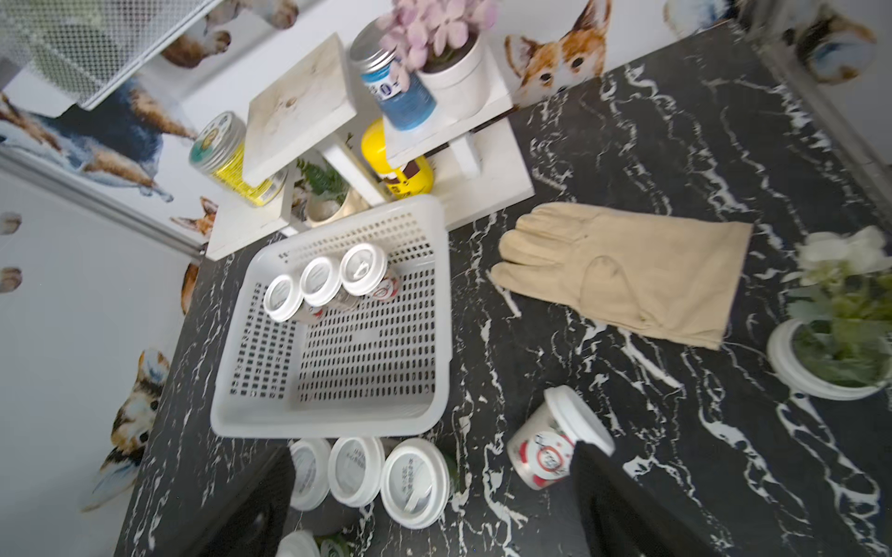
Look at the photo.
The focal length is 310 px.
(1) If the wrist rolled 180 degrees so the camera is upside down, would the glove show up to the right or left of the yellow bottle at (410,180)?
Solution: left
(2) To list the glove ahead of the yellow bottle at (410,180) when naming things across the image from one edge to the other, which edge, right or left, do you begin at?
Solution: right
